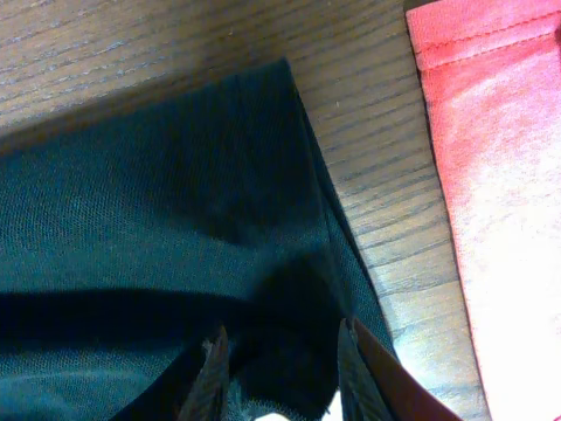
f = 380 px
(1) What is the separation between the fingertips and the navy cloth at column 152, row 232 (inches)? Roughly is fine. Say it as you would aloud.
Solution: Two inches
